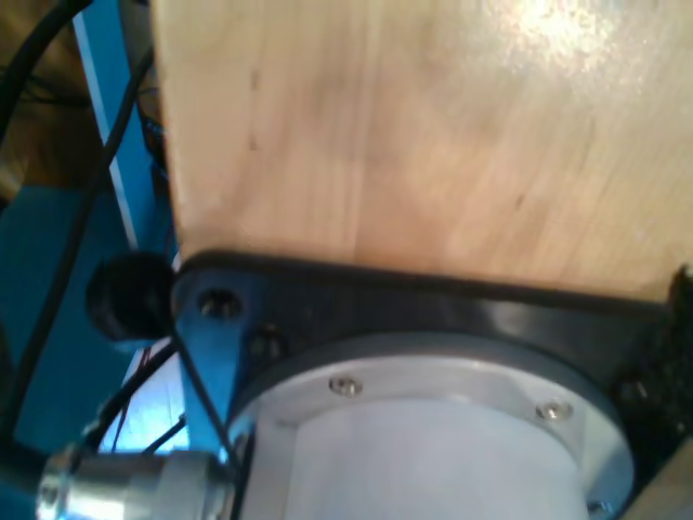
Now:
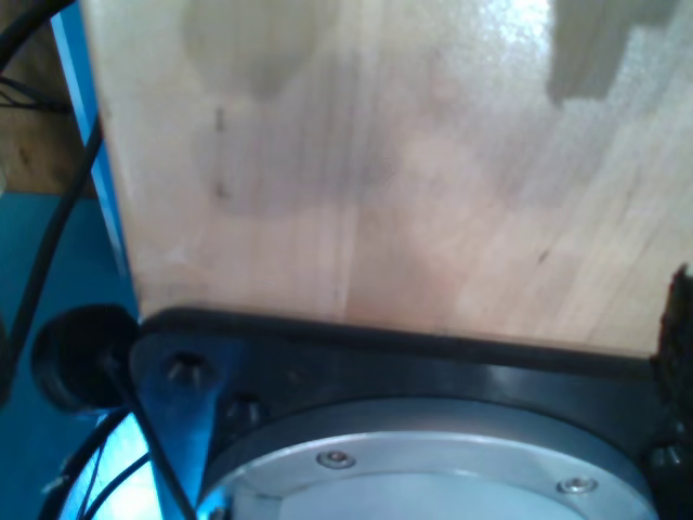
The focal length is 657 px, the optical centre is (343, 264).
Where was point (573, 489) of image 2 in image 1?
[550, 412]
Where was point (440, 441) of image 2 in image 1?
[434, 365]
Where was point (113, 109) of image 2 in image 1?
[168, 73]
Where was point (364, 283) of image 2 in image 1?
[370, 226]
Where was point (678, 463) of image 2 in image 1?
[645, 397]
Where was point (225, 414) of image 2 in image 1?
[250, 347]
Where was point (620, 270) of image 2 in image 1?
[584, 212]
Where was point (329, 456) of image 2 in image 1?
[340, 383]
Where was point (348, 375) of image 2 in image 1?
[356, 309]
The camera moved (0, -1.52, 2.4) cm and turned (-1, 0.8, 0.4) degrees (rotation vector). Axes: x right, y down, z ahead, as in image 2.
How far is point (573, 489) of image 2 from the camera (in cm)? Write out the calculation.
Same point in image 1: (550, 412)
Lens distortion: small
Corrected for the turn = (550, 412) rotated by (1, -0.8, -0.4) degrees = (540, 398)
Parallax in y = 398 - 489 = -91 px
Pixels from centre = 398 - 264 = 134 px
Depth = (focal length * move down - pixels from centre * move ahead) / parallax = (657 * (-1.52) - 134 * 2.4) / (-91) = (-998.64 - 321.6) / (-91) = -1320.24 / (-91) = 14.5 cm
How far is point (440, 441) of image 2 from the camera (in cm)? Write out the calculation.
Same point in image 1: (434, 365)
Lens distortion: small
Corrected for the turn = (434, 365) rotated by (1, -0.8, -0.4) degrees = (425, 353)
Parallax in y = 353 - 441 = -88 px
Pixels from centre = 353 - 264 = 89 px
Depth = (focal length * move down - pixels from centre * move ahead) / parallax = (657 * (-1.52) - 89 * 2.4) / (-88) = (-998.64 - 213.6) / (-88) = -1212.24 / (-88) = 13.8 cm
